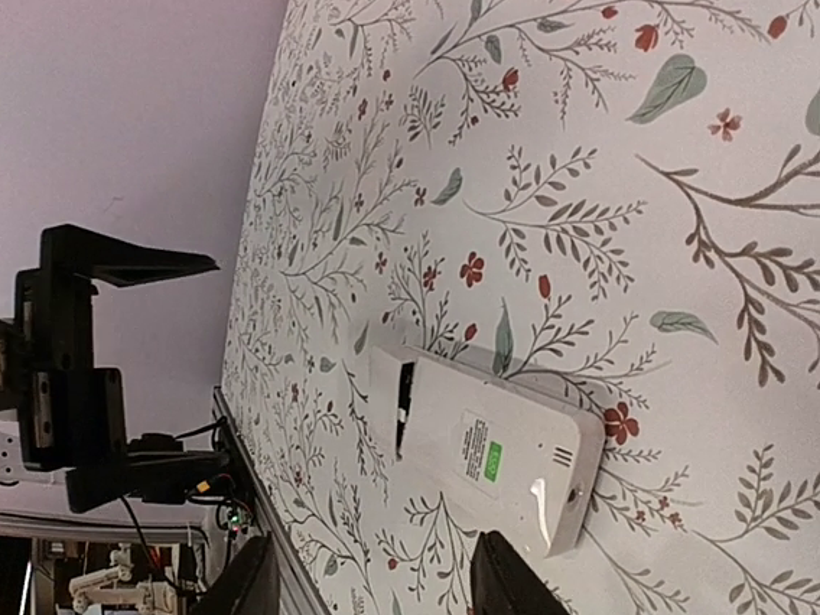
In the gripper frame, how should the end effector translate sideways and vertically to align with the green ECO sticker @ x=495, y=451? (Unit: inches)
Shift 1.9 in to the right and 1.4 in down.

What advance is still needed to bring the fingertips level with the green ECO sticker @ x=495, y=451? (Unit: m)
0.073 m ahead.

